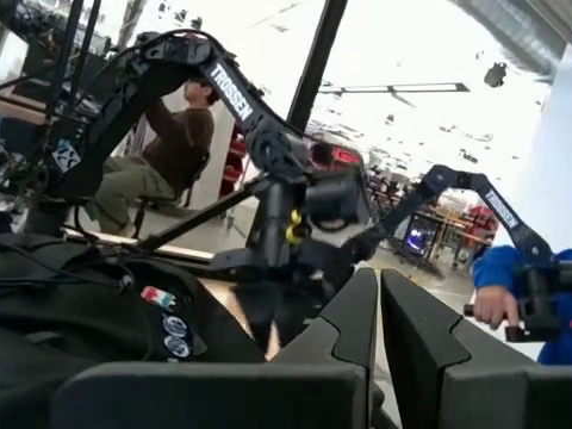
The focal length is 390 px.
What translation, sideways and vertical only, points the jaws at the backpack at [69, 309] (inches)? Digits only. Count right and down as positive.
(-8.2, 3.9)
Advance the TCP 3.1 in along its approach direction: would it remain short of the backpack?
yes
